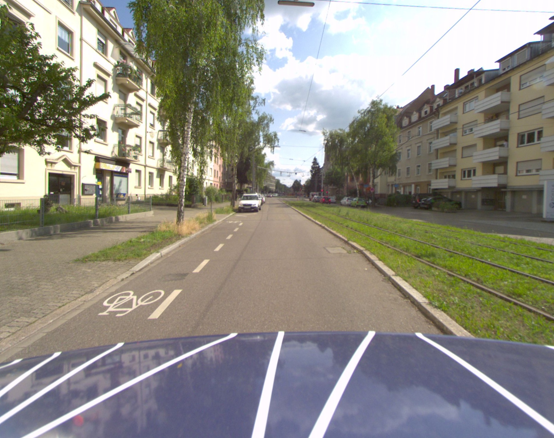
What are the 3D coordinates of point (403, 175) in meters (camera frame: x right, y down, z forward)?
(23.28, -8.04, 48.08)

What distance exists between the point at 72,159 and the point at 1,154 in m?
9.99

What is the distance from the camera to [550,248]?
31.5ft

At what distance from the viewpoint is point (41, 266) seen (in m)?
5.81

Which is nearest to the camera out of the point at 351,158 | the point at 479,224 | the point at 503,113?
the point at 479,224

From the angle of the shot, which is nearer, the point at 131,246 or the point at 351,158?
the point at 131,246

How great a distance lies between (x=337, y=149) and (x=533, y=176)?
2619 cm

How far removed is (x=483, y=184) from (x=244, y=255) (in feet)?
105

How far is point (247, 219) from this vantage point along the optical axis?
17042 millimetres

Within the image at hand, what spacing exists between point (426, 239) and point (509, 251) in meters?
2.43

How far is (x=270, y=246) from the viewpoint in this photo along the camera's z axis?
862 cm

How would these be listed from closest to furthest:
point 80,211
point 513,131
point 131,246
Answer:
point 131,246
point 80,211
point 513,131

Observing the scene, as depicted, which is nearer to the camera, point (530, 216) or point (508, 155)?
point (530, 216)

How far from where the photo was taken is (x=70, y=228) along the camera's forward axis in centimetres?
931

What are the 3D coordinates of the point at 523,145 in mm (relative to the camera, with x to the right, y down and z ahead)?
(23923, -7139, 25004)

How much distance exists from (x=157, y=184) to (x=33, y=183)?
50.8ft

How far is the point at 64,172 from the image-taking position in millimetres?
16618

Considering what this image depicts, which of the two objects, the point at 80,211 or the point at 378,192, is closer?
the point at 80,211

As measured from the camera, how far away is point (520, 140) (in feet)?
83.0

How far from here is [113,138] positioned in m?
21.4

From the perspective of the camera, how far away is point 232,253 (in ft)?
25.3

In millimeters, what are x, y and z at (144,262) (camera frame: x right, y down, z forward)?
(-3120, 1003, 6504)

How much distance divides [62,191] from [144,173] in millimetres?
10278
